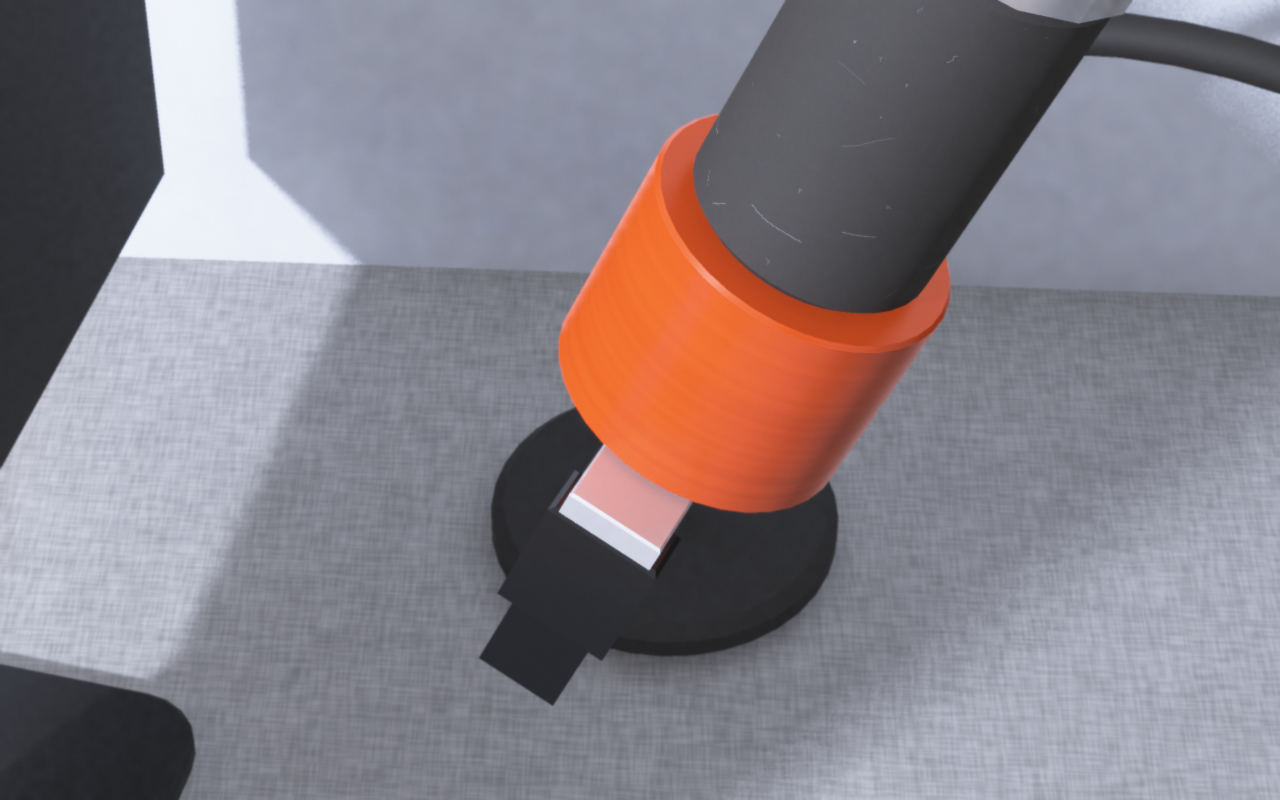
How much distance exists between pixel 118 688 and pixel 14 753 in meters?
0.045

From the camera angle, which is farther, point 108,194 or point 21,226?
point 108,194

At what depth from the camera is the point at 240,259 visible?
1201 mm

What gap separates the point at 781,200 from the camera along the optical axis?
0.481 meters

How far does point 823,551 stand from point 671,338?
57.4 centimetres

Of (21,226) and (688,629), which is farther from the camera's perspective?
(688,629)

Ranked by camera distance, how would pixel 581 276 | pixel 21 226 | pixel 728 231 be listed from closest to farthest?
pixel 728 231, pixel 21 226, pixel 581 276

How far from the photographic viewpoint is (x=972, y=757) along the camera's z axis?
1.017m

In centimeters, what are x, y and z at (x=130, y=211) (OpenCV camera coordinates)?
(-19.7, -7.3, 107.3)

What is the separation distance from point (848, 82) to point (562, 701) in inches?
23.36

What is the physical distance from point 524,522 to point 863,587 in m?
0.134

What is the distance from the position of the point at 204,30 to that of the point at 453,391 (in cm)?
17.8

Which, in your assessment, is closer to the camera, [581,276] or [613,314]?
[613,314]

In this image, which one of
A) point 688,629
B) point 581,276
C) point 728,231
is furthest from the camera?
point 581,276

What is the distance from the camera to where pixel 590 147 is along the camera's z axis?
45.49 inches

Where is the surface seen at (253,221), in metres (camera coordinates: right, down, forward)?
(-0.165, -0.076, 1.186)

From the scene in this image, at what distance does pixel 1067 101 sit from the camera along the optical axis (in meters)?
1.135

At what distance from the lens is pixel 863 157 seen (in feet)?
1.539

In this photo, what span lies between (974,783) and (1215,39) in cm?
30.1

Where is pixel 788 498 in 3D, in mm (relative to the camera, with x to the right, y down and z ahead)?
(28, 19, 526)

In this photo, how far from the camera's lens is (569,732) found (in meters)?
1.019

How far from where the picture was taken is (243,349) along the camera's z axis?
1.161 metres

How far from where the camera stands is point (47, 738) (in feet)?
3.270
